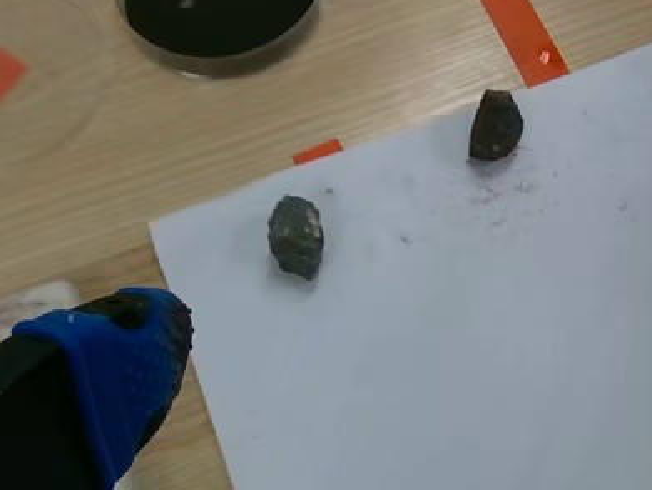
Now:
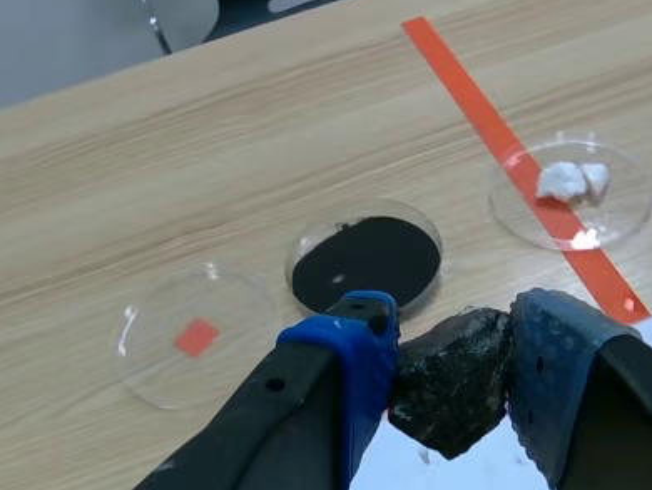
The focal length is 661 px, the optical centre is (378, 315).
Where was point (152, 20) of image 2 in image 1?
out of view
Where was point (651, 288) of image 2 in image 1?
[573, 38]
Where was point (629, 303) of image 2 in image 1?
[545, 56]
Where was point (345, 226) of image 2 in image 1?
out of view
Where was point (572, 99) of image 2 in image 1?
out of view
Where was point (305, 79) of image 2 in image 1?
out of view
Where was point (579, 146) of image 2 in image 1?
out of view
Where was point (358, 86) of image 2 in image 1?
out of view
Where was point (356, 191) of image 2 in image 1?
out of view
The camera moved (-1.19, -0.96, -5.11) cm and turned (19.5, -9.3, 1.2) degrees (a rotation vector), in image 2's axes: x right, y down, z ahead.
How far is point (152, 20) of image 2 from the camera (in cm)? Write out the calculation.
In image 1: out of view, so can't triangulate
Depth ≈ 91.3 cm
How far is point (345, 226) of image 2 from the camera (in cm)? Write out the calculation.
In image 1: out of view, so can't triangulate
Depth ≈ 39.3 cm
